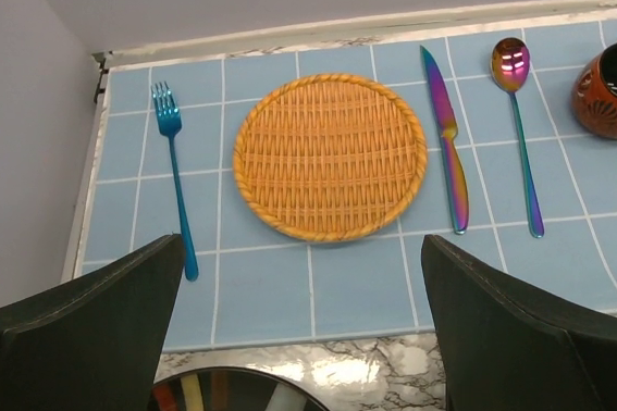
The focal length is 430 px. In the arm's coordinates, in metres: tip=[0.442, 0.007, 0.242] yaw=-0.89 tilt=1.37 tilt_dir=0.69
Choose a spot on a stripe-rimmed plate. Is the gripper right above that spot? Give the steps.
Stripe-rimmed plate: at (219, 408)
Where the gripper would land: (333, 346)
Error right in the picture ≈ -0.078 m
Error up in the picture ≈ -0.045 m
Picture right, in the arm's axes = (cos(yaw), sin(yaw)) = (cos(-0.89), sin(-0.89)) = (0.629, -0.777)
Picture up, in the arm's axes = (-sin(yaw), cos(yaw)) = (0.777, 0.629)
Move = error right × picture right + error up × picture up = -0.078 × (0.629, -0.777) + (-0.045) × (0.777, 0.629) = (-0.084, 0.032) m
Goal = tip + move = (0.442, 0.007) + (-0.084, 0.032) = (0.358, 0.039) m
Distance to move = √((-0.084)² + 0.032²) = 0.090 m
Lined up (within 0.02 m)? 0.090 ≥ 0.02, so no
